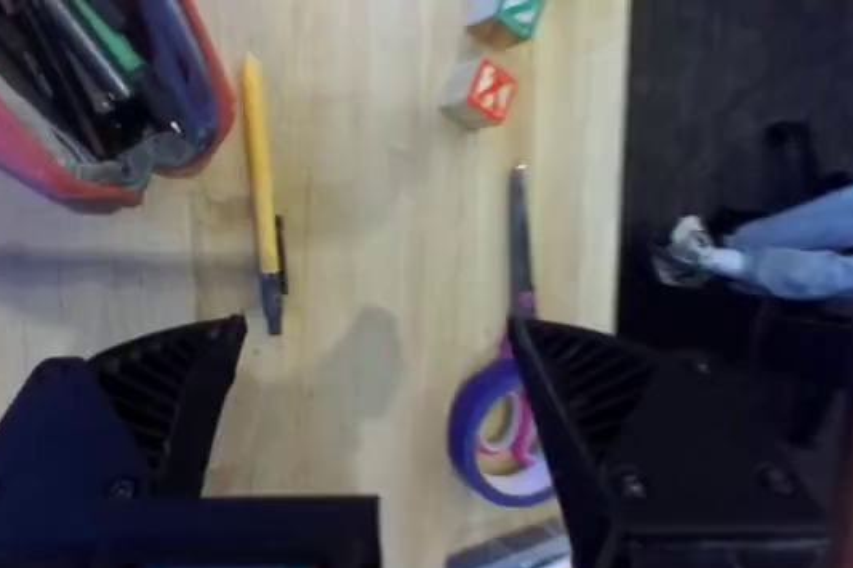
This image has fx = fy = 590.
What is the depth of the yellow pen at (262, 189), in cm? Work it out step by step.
Actual size: about 14.8 cm
Opposite edges: (249, 55), (277, 333)
Size in pixels = sqrt((277 - 249)^2 + (333 - 55)^2) = 279 px
Distance from the camera = focal length * actual size / size in pixels = 590 * 14.8 / 279 = 31.3 cm
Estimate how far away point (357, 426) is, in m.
0.359
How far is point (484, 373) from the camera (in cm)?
38.8
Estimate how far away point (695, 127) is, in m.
1.879
